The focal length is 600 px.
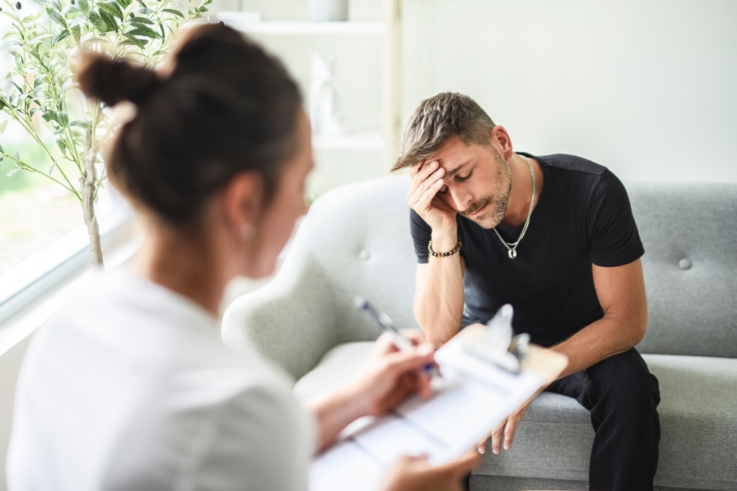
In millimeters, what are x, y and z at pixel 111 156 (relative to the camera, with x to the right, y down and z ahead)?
(-290, -100, 680)

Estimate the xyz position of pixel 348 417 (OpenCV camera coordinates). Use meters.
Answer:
(-0.03, 0.24, 0.83)

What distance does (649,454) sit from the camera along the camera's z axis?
137cm

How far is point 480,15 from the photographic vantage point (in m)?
2.19

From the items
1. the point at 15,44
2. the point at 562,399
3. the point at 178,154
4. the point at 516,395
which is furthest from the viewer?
the point at 562,399

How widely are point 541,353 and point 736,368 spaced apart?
105 cm

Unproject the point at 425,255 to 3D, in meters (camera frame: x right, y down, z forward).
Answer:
(0.16, 0.03, 1.65)

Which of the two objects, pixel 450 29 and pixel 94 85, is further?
pixel 450 29

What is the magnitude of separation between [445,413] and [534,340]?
88 cm

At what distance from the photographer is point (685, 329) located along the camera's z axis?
6.03 ft

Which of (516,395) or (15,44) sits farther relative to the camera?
(15,44)

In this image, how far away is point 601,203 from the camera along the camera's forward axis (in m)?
1.48

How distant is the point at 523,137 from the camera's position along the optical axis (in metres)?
2.28

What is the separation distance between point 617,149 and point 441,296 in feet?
3.61

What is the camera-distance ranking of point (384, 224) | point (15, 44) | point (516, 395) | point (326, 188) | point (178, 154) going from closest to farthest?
1. point (178, 154)
2. point (516, 395)
3. point (15, 44)
4. point (384, 224)
5. point (326, 188)

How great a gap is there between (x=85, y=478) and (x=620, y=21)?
7.07ft

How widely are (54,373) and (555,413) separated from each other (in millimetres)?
1214

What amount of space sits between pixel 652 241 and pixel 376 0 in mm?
1323

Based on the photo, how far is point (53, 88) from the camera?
4.28 feet

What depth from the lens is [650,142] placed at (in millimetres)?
2199

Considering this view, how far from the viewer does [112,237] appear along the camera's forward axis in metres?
2.14

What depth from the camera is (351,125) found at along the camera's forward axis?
95.6 inches

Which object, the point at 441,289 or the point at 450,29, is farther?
the point at 450,29
